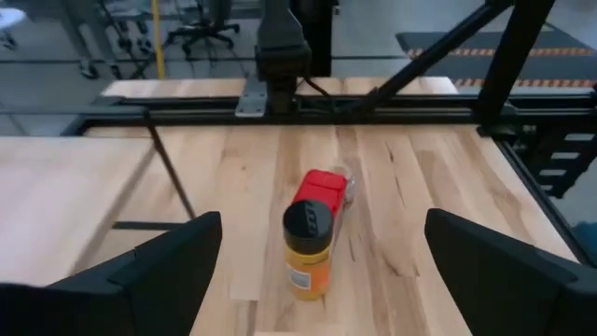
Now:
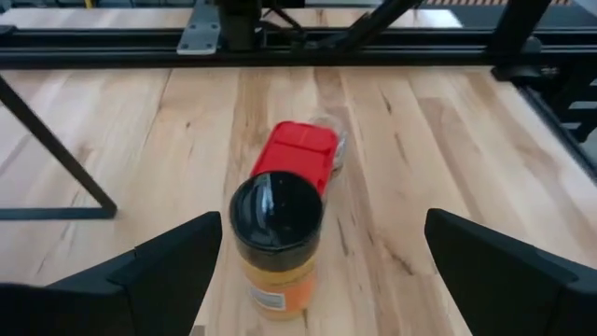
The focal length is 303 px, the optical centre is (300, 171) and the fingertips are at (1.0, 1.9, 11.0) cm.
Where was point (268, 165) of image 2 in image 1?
[302, 196]
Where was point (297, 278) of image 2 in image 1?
[319, 261]
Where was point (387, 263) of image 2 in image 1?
[382, 268]
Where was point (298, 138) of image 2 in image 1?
[322, 180]
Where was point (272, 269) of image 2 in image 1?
[305, 253]
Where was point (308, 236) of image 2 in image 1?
[327, 232]
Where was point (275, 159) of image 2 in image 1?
[307, 193]
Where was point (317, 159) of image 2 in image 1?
[333, 194]
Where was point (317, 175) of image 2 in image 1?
[332, 204]
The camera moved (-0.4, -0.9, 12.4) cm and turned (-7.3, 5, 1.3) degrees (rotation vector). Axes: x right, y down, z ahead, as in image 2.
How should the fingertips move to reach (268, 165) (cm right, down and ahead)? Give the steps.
Match in image 1: (302, 196)
Lens distortion: small
Without the rotation = (302, 196) rotated by (7.3, -5, -1.3) degrees = (276, 158)
Disparity in x = 276 - 268 = 8 px, too small to triangulate
Depth ≈ 19.5 cm
Right of the camera = (x - centre x) × depth / focal length = (268 - 300) × 19.5 / 303 = -2.1 cm
Down from the camera = (y - centre y) × depth / focal length = (165 - 171) × 19.5 / 303 = -0.4 cm
Offset = (right, down, depth) - fingertips = (-2.1, -0.4, 19.5) - (1.0, 1.9, 11.0) = (-3.1, -2.3, 8.5) cm
Between the fingers? no
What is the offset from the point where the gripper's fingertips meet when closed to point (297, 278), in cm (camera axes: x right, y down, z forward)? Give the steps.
Match in image 1: (319, 261)
Lens distortion: small
Without the rotation = (319, 261) rotated by (7.3, -5, -1.3) degrees = (294, 220)
Disparity in y = 220 - 278 = -58 px
Pixels from centre = 220 - 171 = 49 px
Depth = (focal length × move down - pixels from centre × move ahead) / disparity = (303 × (-0.9) - 49 × 12.4) / (-58) = (-272.7 - 607.6) / (-58) = -880.3 / (-58) = 15.2 cm
Right of the camera = (x - centre x) × depth / focal length = (297 - 300) × 15.2 / 303 = -0.2 cm
Down from the camera = (y - centre y) × depth / focal length = (278 - 171) × 15.2 / 303 = 5.4 cm
Offset = (right, down, depth) - fingertips = (-0.2, 5.4, 15.2) - (1.0, 1.9, 11.0) = (-1.2, 3.5, 4.2) cm
Between the fingers? no
